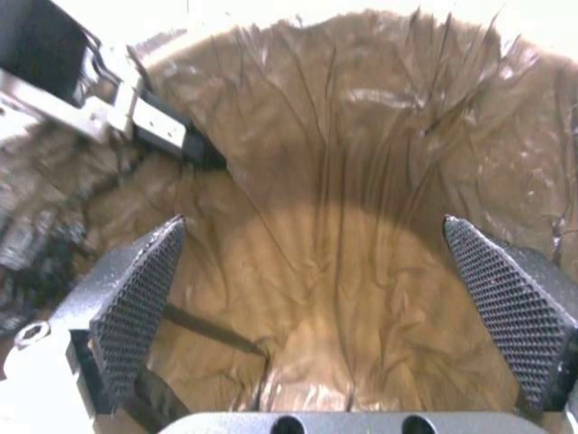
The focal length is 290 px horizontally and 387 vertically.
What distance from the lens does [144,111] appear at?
0.485 feet

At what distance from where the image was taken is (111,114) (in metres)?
0.14

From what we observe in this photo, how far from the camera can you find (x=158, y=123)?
0.494 ft

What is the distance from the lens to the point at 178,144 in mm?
156

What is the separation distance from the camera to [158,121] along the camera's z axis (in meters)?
0.15

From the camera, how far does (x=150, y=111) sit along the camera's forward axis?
5.88 inches
